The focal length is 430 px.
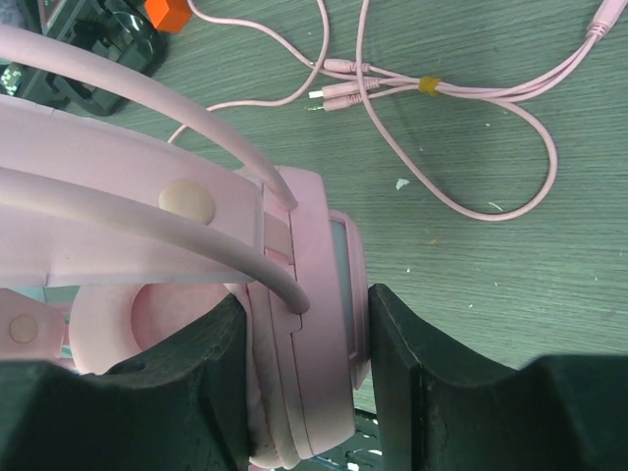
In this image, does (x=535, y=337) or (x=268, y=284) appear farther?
(x=535, y=337)

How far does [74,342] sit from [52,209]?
2.87 inches

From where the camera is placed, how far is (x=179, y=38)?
388mm

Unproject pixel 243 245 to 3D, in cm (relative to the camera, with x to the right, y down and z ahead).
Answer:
(-1.5, 0.2, 9.2)

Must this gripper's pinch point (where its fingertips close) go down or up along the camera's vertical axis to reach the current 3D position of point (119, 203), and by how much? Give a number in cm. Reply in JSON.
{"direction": "up", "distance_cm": 2.6}

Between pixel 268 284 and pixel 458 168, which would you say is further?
pixel 458 168

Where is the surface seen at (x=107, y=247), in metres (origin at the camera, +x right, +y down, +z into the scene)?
(-0.039, 0.002, 0.081)

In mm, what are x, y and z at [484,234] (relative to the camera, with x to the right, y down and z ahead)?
(111, -1, 273)

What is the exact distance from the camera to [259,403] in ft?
0.36

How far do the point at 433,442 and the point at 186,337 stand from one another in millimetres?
56

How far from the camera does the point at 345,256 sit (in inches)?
5.07

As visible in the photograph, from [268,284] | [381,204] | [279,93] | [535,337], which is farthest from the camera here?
[279,93]

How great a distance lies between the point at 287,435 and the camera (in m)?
0.11

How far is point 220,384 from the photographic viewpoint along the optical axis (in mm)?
82

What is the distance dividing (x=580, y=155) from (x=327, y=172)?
0.17m

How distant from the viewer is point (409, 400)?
0.245ft

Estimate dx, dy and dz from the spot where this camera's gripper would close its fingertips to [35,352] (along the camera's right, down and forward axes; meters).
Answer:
(-0.106, 0.025, 0.013)

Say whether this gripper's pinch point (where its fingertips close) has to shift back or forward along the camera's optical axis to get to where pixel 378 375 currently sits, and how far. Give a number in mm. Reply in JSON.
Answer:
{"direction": "back", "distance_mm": 34}

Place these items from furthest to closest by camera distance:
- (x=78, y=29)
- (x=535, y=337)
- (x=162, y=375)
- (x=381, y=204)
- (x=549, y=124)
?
(x=78, y=29) → (x=381, y=204) → (x=535, y=337) → (x=549, y=124) → (x=162, y=375)

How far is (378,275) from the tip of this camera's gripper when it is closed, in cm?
18.0

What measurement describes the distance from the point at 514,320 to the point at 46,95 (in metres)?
0.51

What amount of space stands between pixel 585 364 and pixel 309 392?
8.6 cm

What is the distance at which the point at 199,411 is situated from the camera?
0.225 feet

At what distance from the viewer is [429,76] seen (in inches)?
10.49

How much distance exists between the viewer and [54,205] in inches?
2.96

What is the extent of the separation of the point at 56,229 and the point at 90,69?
33 mm
